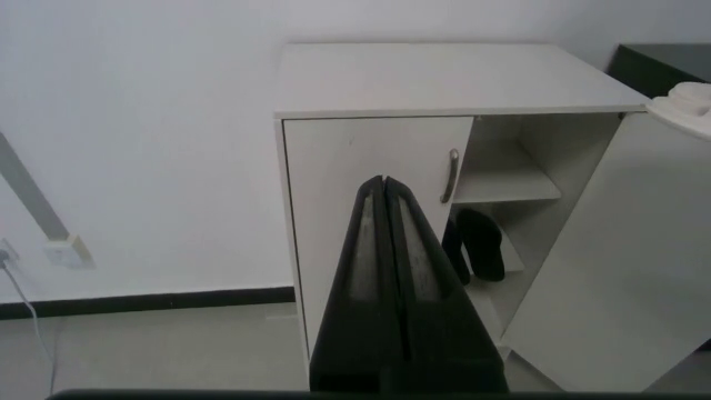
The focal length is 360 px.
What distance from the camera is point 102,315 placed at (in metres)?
1.099

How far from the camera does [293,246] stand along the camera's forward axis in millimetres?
604

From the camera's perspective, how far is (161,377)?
98.5cm

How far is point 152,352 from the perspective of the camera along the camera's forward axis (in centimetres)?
102.7

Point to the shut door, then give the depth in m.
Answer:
(332,167), 0.530 m

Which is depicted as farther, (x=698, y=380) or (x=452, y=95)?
(x=698, y=380)

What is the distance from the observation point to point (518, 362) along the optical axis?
106.3cm

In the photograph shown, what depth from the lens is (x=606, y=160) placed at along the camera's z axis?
1.978ft

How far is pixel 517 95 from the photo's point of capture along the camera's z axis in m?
0.534

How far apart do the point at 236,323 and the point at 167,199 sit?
0.448m

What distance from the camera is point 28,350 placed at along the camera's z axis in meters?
1.013

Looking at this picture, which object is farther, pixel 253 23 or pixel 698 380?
pixel 698 380

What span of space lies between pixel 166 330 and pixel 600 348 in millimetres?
1121

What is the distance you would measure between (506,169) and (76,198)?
0.985 meters

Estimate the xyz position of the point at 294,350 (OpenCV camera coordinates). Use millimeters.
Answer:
(-172, 425, 1059)

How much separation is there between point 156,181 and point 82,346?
585mm

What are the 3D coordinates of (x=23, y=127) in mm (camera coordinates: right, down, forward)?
(-672, -159, 732)
